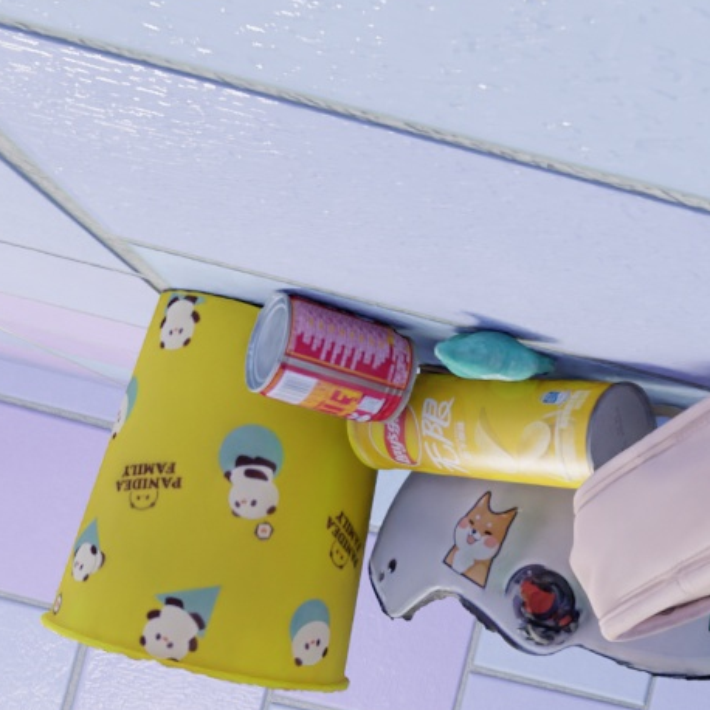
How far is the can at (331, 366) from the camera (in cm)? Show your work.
Opposite edges: (250, 335), (411, 388)
True span across the view ≈ 10.8 cm
Apparent span = √((411 - 250)² + (388 - 335)²) = 169 px
Focal length ≈ 1420 px
Distance = focal length × true span / apparent span = 1420 × 10.8 / 169 = 90.7 cm
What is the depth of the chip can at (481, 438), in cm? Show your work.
Opposite edges: (347, 421), (637, 440)
True span across the view ≈ 19.0 cm
Apparent span = √((637 - 347)² + (440 - 421)²) = 291 px
Distance = focal length × true span / apparent span = 1420 × 19.0 / 291 = 92.7 cm
